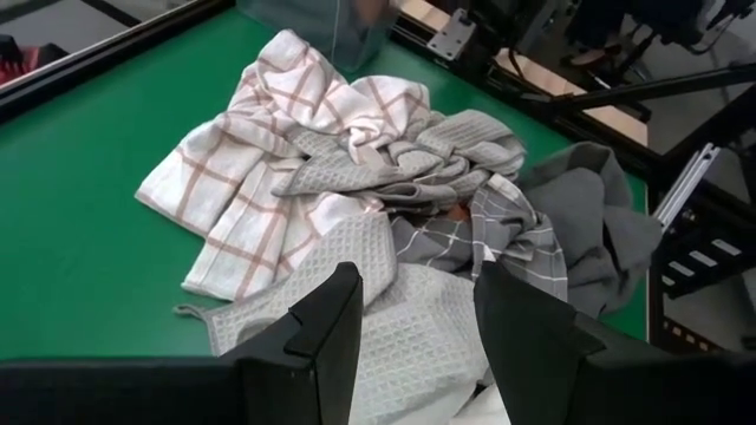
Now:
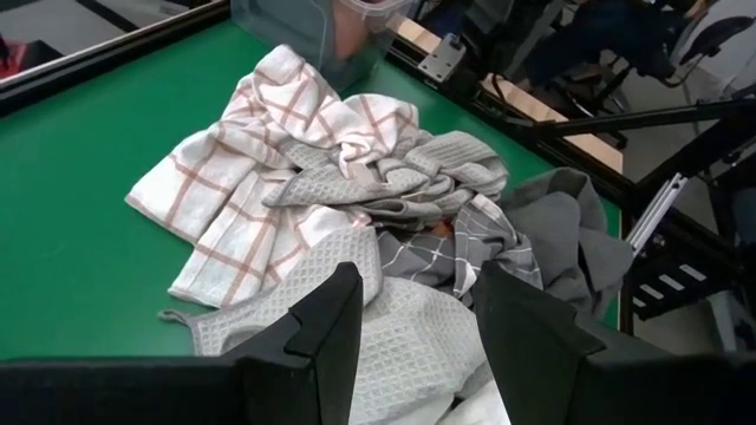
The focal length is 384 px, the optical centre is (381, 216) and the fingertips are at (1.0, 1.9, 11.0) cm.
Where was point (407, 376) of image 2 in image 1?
[425, 365]
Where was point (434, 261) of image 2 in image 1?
[450, 245]
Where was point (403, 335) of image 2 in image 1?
[420, 324]
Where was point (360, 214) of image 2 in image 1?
[372, 200]
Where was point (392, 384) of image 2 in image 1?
[411, 374]
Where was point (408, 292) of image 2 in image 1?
[424, 278]
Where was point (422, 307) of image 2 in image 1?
[439, 294]
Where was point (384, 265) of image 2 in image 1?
[398, 251]
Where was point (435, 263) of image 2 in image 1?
[452, 248]
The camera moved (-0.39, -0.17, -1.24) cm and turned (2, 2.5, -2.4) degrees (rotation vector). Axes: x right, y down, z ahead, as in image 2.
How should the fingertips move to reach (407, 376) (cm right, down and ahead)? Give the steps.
Match in image 1: (425, 365)
Lens distortion: small
With the camera's turn undone = (425, 365) rotated by (-2, -2.5, 2.4) degrees = (402, 381)
Disparity in x = 402 − 407 = -5 px, too small to triangulate
Depth ≈ 27.9 cm
Right of the camera = (x − centre x) × depth ÷ focal length = (407 − 381) × 27.9 ÷ 384 = 1.9 cm
Down from the camera = (y − centre y) × depth ÷ focal length = (376 − 216) × 27.9 ÷ 384 = 11.6 cm
Offset = (right, down, depth) − fingertips = (1.9, 11.6, 27.9) − (1.0, 1.9, 11.0) = (0.9, 9.7, 16.9) cm
Between the fingers? no
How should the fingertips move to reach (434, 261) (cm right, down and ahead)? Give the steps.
Match in image 1: (450, 245)
Lens distortion: small
With the camera's turn undone = (450, 245) rotated by (-2, -2.5, 2.4) degrees = (431, 261)
Disparity in x = 431 − 434 = -3 px, too small to triangulate
Depth ≈ 37.1 cm
Right of the camera = (x − centre x) × depth ÷ focal length = (434 − 381) × 37.1 ÷ 384 = 5.1 cm
Down from the camera = (y − centre y) × depth ÷ focal length = (261 − 216) × 37.1 ÷ 384 = 4.3 cm
Offset = (right, down, depth) − fingertips = (5.1, 4.3, 37.1) − (1.0, 1.9, 11.0) = (4.1, 2.4, 26.1) cm
Between the fingers? no
